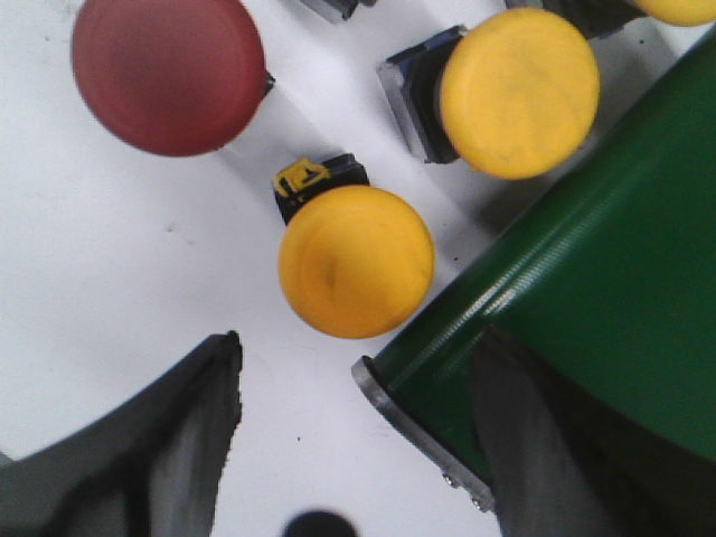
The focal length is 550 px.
Operator: Camera view: the red button at column 170, row 72 left or right of the gripper?
Options: right | left
Robot: left
Operator: Check: the yellow button at column 520, row 77 lies to the left of the end effector?
Options: Yes | No
Robot: No
Operator: In the image, to point at the red button at column 170, row 72, up or down for the end effector?
Options: down | up
Robot: up
